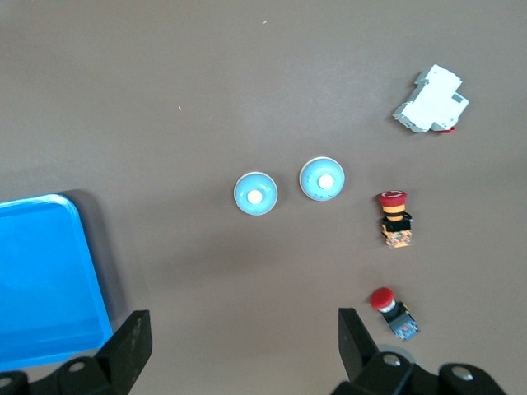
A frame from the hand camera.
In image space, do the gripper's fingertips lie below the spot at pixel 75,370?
no
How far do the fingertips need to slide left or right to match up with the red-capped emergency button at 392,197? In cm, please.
right 19.0 centimetres
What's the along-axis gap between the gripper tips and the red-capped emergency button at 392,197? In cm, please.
28.1 centimetres
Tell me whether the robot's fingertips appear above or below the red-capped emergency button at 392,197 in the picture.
below
